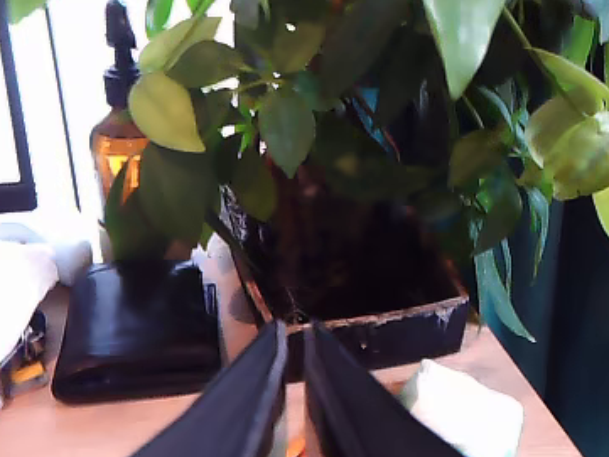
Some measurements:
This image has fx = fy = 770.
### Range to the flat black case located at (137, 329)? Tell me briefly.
The flat black case located at (137, 329) sits about 457 millimeters away.

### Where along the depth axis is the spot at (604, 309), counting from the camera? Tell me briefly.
Depth: 625 millimeters.

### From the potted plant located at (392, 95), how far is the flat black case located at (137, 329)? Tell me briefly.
That's roughly 203 millimeters.

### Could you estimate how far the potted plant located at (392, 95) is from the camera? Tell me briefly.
It's about 403 millimeters away.

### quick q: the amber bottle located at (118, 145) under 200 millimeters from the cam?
No.

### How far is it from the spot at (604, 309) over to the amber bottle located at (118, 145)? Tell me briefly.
Estimated: 401 millimeters.

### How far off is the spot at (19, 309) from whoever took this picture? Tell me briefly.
444 millimeters, roughly.

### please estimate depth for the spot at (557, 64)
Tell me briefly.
357 millimeters from the camera.

